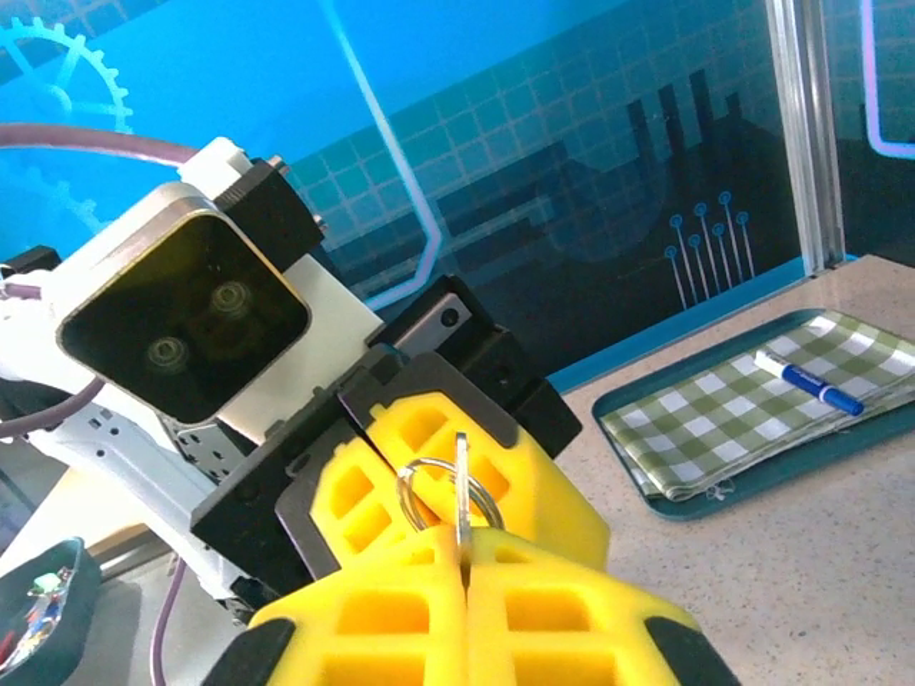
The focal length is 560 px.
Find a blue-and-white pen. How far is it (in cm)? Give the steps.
Location: (802, 379)
Opposite edges: (755, 354), (861, 412)
Apparent size = √((861 − 755)² + (412 − 354)²) = 121 px
Real size ≈ 12.7 cm
Depth = focal length × real size / apparent size = 560 × 12.7 / 121 = 58.8 cm
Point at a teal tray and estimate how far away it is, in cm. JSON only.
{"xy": [831, 449], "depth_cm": 50.9}
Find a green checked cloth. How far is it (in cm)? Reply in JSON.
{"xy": [704, 429], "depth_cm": 59.0}
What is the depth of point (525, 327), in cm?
79.3
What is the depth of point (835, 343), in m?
0.614
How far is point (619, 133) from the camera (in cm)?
70.5
